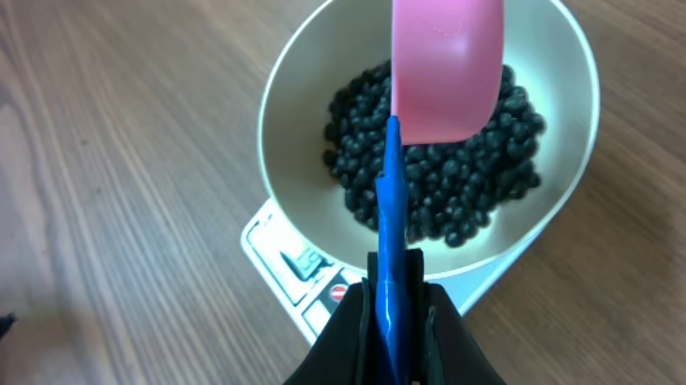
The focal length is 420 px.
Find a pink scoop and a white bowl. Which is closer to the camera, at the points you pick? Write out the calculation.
Pink scoop: pixel (448, 7), depth ≈ 13.4 cm
White bowl: pixel (339, 46), depth ≈ 25.6 cm
Comparison: 13.4 < 25.6
Answer: pink scoop
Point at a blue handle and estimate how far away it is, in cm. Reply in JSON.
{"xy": [393, 307], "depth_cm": 7.7}
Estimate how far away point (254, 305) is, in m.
0.307
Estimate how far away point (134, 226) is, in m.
0.366
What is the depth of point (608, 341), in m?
0.234
